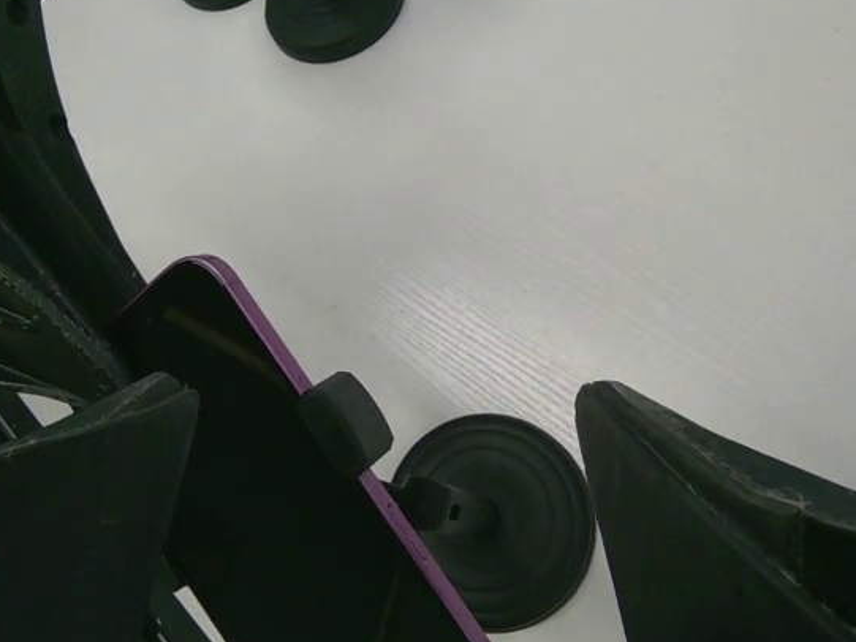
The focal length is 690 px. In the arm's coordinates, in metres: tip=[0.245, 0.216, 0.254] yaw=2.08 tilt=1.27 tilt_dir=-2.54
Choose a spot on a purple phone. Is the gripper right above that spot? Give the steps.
Purple phone: at (299, 557)
Where the gripper would land: (517, 496)
Gap right in the picture ~ -0.037 m
Gap up in the picture ~ -0.034 m
Picture right, in the arm's axes = (cos(yaw), sin(yaw)) = (cos(2.08), sin(2.08)) = (-0.487, 0.873)
Picture up, in the arm's axes = (-sin(yaw), cos(yaw)) = (-0.873, -0.487)
Move = gap right * picture right + gap up * picture up = -0.037 * (-0.487, 0.873) + (-0.034) * (-0.873, -0.487) = (0.048, -0.016) m
New position = tip + move = (0.245, 0.216) + (0.048, -0.016) = (0.293, 0.200) m
Distance to move = sqrt(0.048**2 + (-0.016)**2) = 0.051 m
Lined up (within 0.02 m)? 0.051 >= 0.02, so no
